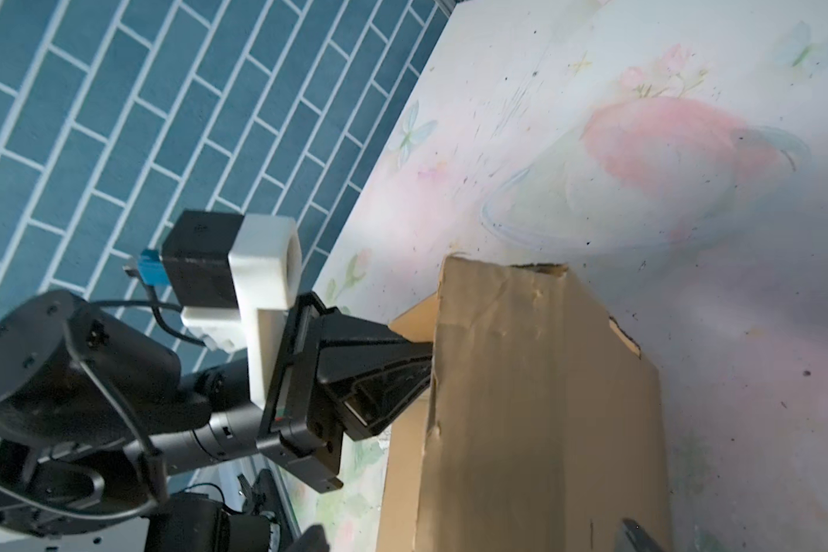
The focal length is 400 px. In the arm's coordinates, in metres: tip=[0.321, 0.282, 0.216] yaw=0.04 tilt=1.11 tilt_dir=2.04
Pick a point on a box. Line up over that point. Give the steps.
Box: pixel (527, 452)
Spot straight below the gripper: (525, 542)
Offset right in the image ~ 0.002 m
Offset up in the image ~ 0.023 m
Image right, in the arm's axes = (cos(yaw), sin(yaw)) = (cos(0.04), sin(0.04)) = (0.999, 0.040)
Image up, in the arm's axes = (-sin(yaw), cos(yaw)) = (-0.040, 0.999)
Move = offset right * image right + offset up * image up = 0.002 * (0.999, 0.040) + 0.023 * (-0.040, 0.999) = (0.001, 0.023) m
Target = tip + move = (0.321, 0.282) + (0.001, 0.023) = (0.322, 0.305) m
Length of the move = sqrt(0.001**2 + 0.023**2) = 0.023 m
Lined up before the move (within 0.02 m)? 0.023 >= 0.02, so no
